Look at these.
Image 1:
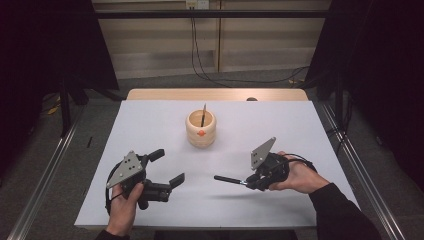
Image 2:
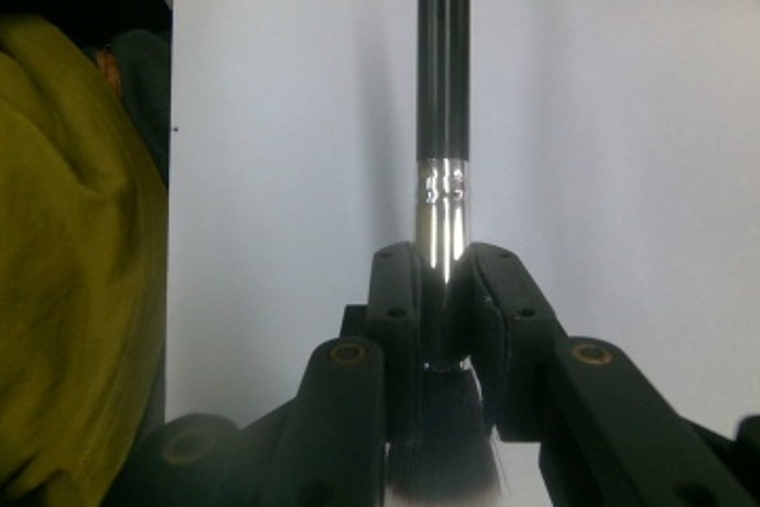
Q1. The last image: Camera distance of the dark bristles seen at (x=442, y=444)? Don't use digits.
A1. three inches

